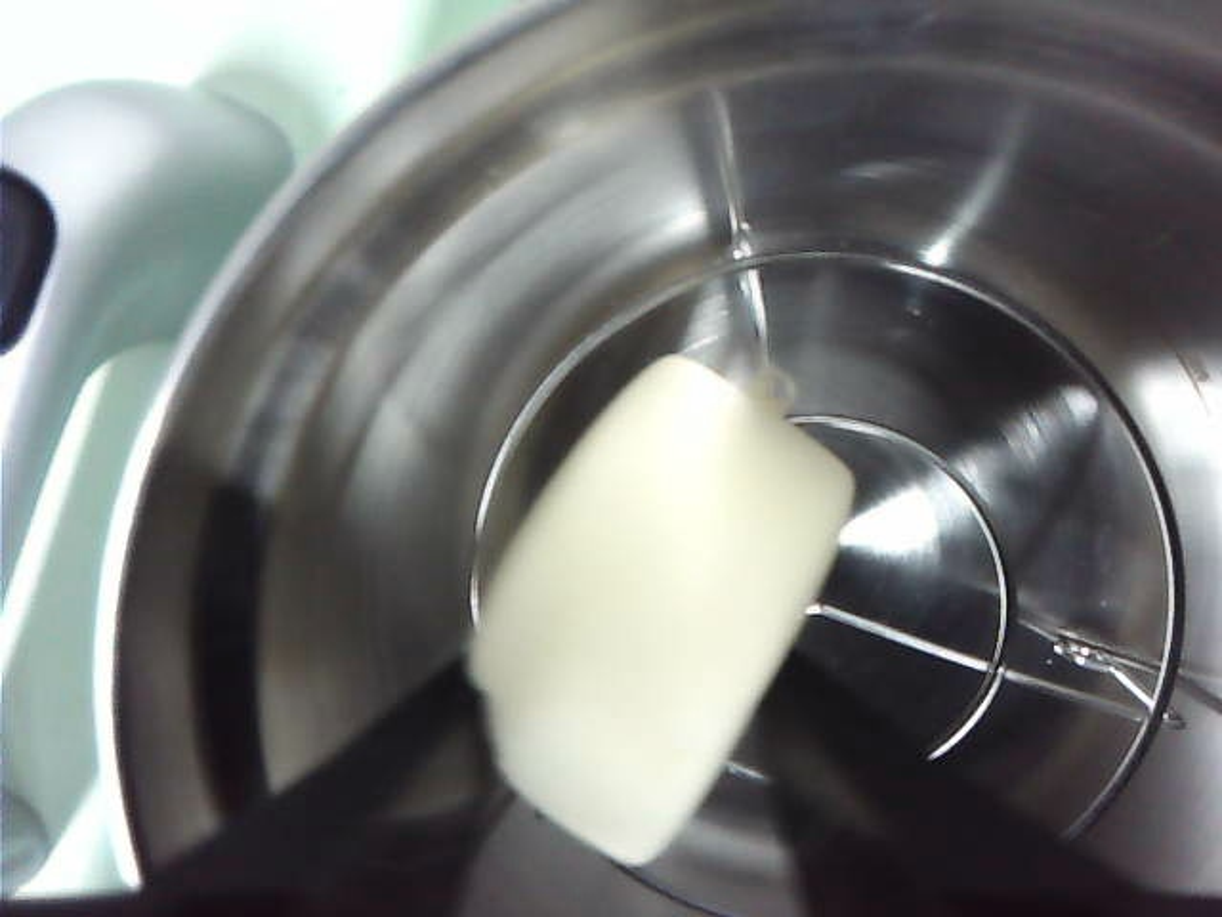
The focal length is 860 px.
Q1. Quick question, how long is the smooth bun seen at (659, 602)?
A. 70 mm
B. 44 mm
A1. A

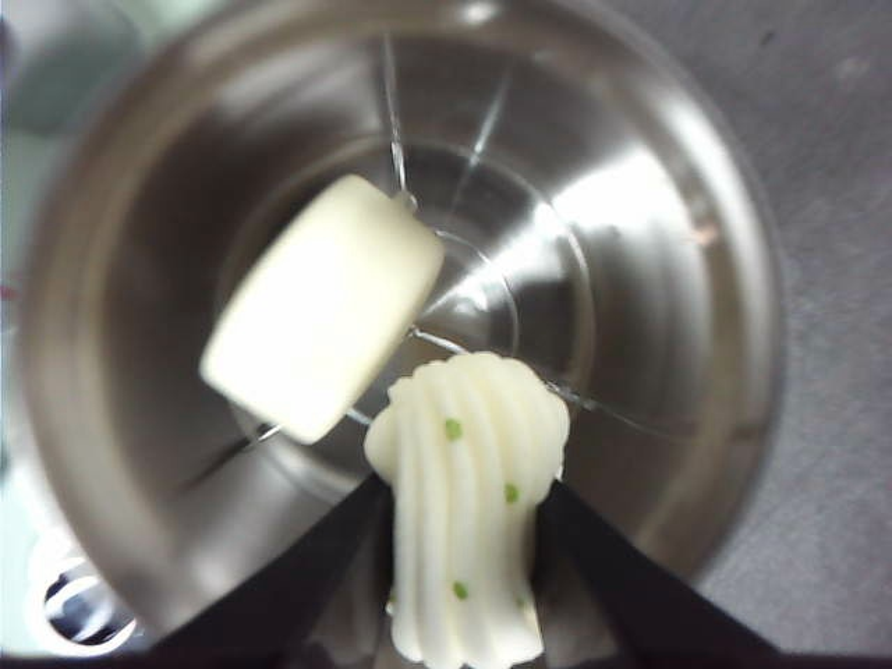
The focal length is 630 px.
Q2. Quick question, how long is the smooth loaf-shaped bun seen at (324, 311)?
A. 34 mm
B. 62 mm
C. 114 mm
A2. B

